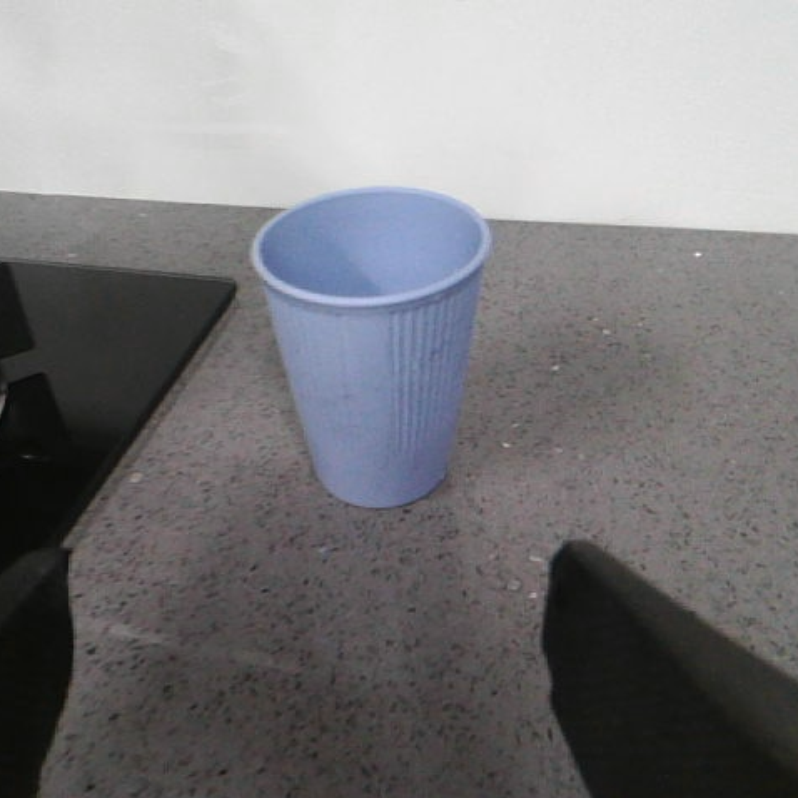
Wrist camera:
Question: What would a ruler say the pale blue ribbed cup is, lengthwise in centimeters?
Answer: 11.9cm.

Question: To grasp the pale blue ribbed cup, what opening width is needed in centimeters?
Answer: 6.7cm.

